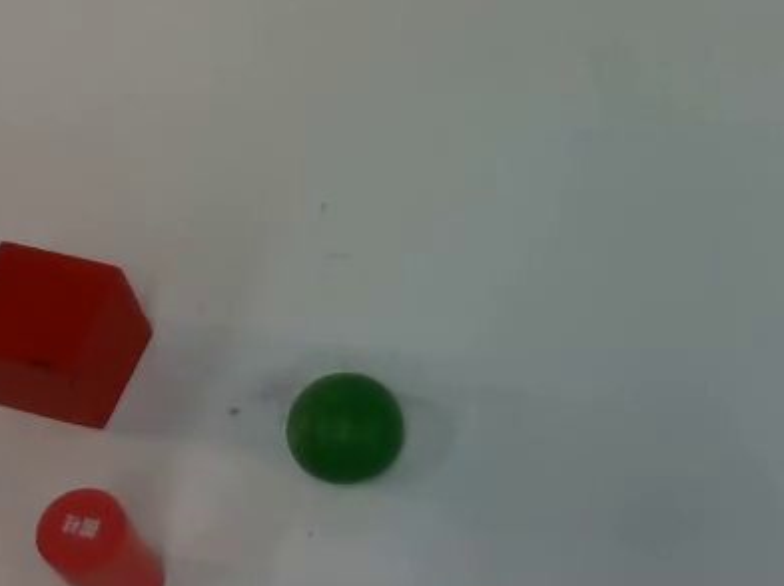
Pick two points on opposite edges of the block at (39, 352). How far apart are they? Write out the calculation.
Real size ≈ 6.5 cm
Edges: (12, 405), (86, 261)
Apparent size = √((86 - 12)² + (405 - 261)²) = 162 px
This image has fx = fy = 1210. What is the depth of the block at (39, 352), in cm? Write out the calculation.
Distance = focal length × real size / apparent size = 1210 × 6.5 / 162 = 48.5 cm
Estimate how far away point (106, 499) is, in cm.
40.8
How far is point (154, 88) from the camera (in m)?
0.58
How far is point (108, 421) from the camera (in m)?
0.49
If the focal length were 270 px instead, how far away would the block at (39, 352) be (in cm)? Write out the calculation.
Distance = focal length × real size / apparent size = 270 × 6.5 / 162 = 10.8 cm
